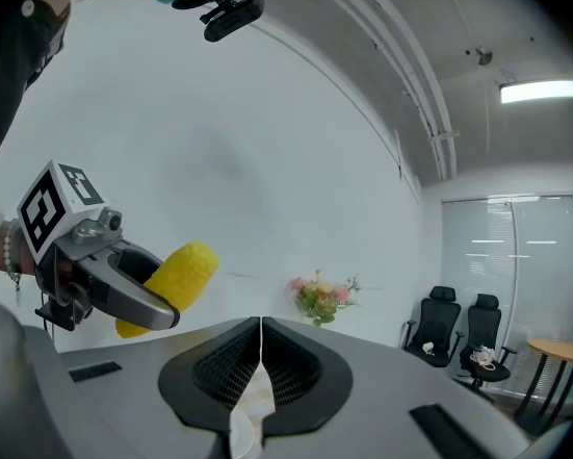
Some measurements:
- Tell me the distance between the camera and the corn cob seen at [173, 283]. I need it in centimetres. A rough figure will do. Say it as you would aloud.
- Eleven centimetres.
- What's nearer the camera in this picture, the spot at pixel [393, 263] or the spot at pixel [155, 302]?
- The spot at pixel [155, 302].
- Measure the straight-line distance from the corn cob seen at [173, 283] to the spot at pixel [393, 263]. I need it in centimetres. A rough figure will do. Say it as you would aloud.
- One hundred thirty centimetres.
- Depth-wise, which is further back, the spot at pixel [265, 187] or the spot at pixel [135, 228]?
- The spot at pixel [265, 187].
